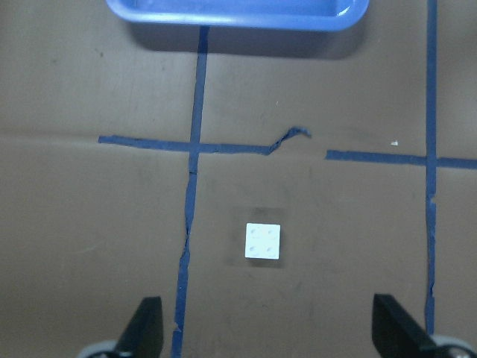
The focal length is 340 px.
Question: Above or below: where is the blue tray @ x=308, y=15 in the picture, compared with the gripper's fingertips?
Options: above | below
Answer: above

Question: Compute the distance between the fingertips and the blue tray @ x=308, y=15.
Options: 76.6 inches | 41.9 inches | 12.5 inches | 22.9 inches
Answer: 12.5 inches

